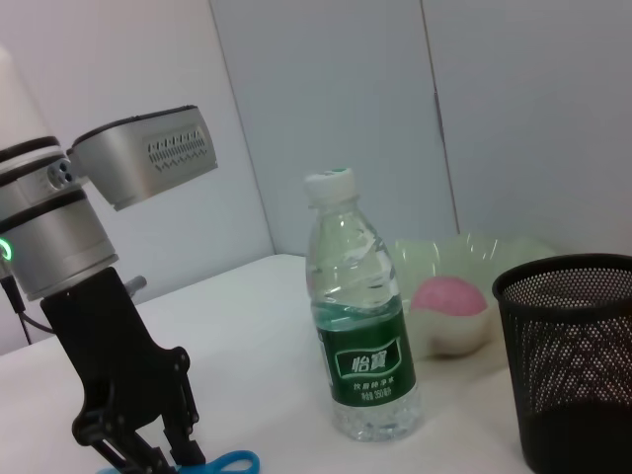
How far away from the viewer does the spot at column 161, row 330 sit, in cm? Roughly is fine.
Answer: 72
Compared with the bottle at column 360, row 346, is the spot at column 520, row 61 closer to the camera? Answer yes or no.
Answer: No
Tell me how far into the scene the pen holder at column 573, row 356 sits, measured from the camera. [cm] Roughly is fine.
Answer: 29
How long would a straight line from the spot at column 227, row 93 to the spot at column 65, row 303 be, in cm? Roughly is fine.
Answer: 64
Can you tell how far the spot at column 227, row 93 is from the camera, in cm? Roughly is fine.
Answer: 92
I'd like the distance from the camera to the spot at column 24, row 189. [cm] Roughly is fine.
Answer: 32
